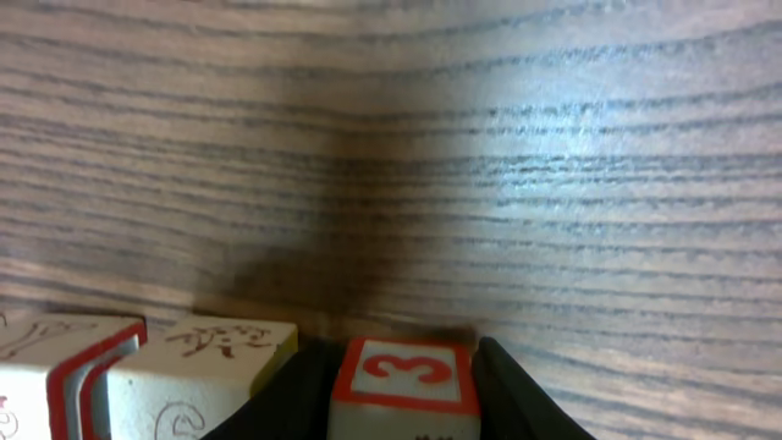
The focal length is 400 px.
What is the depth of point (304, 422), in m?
0.070
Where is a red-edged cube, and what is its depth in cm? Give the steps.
Position in the image: (403, 397)
Edges: (335, 388), (474, 388)
Apparent span = 474 − 335 = 139 px
Physical span ≈ 2.8 cm
Distance = focal length × physical span ÷ apparent span = 400 × 2.8 ÷ 139 = 8.1 cm
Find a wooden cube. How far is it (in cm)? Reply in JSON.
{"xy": [180, 385], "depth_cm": 7.9}
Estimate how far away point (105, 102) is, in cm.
10.3
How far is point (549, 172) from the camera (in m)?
0.096
